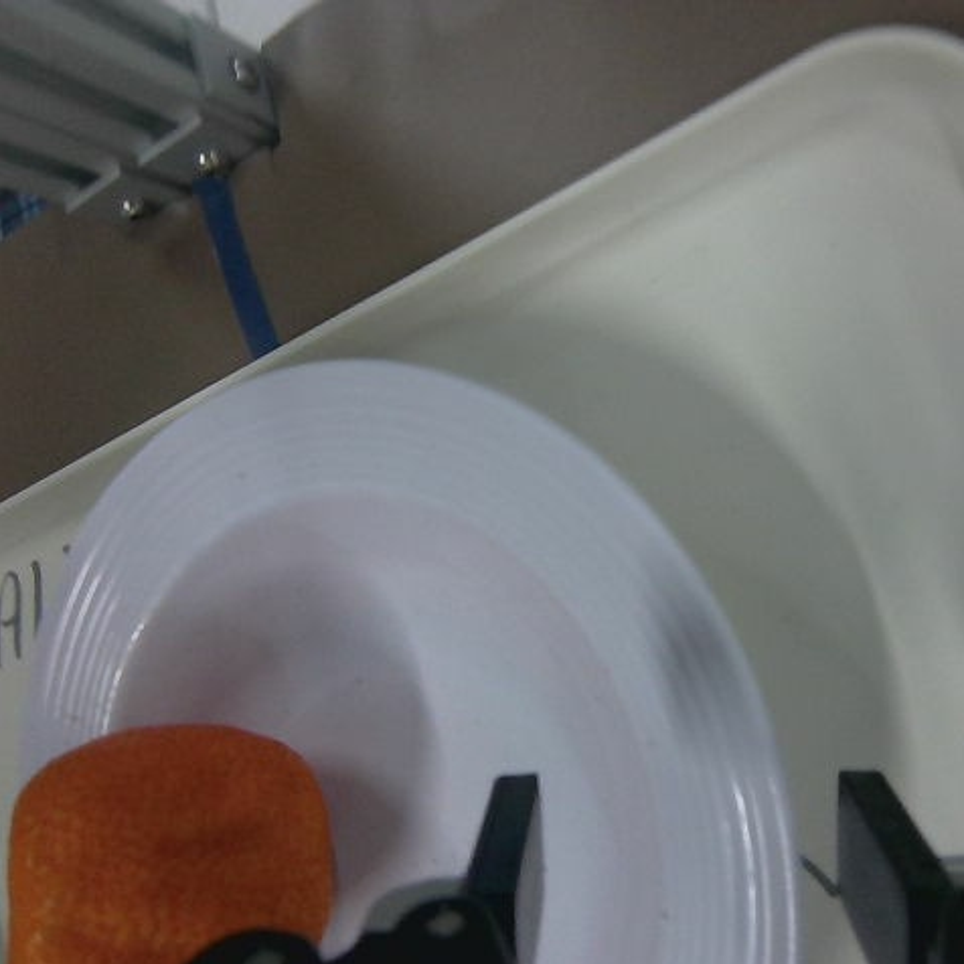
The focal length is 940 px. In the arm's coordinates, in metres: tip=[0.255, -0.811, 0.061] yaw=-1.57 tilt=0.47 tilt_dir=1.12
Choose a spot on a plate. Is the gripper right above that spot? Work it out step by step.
Plate: at (359, 561)
Going straight down, the gripper lands at: (778, 759)
Offset right in the image ≈ -0.107 m
Offset up in the image ≈ 0.047 m
Image right, in the arm's axes = (cos(yaw), sin(yaw)) = (cos(-1.57), sin(-1.57)) = (0.001, -1.000)
Image up, in the arm's axes = (-sin(yaw), cos(yaw)) = (1.000, 0.001)
Move = offset right * image right + offset up * image up = -0.107 * (0.001, -1.000) + 0.047 * (1.000, 0.001) = (0.047, 0.107) m
Goal = tip + move = (0.255, -0.811) + (0.047, 0.107) = (0.302, -0.704) m
Length of the move = sqrt(0.047^2 + 0.107^2) = 0.117 m
Lined up (within 0.02 m)? 0.117 >= 0.02, so no
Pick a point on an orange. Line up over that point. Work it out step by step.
Orange: at (165, 839)
Going straight down, the gripper lands at: (778, 759)
Offset right in the image ≈ -0.121 m
Offset up in the image ≈ -0.014 m
Image right, in the arm's axes = (cos(yaw), sin(yaw)) = (cos(-1.57), sin(-1.57)) = (0.001, -1.000)
Image up, in the arm's axes = (-sin(yaw), cos(yaw)) = (1.000, 0.001)
Move = offset right * image right + offset up * image up = -0.121 * (0.001, -1.000) + (-0.014) * (1.000, 0.001) = (-0.014, 0.121) m
Goal = tip + move = (0.255, -0.811) + (-0.014, 0.121) = (0.241, -0.690) m
Length of the move = sqrt((-0.014)^2 + 0.121^2) = 0.122 m
Lined up before the move (within 0.02 m)? 0.122 >= 0.02, so no
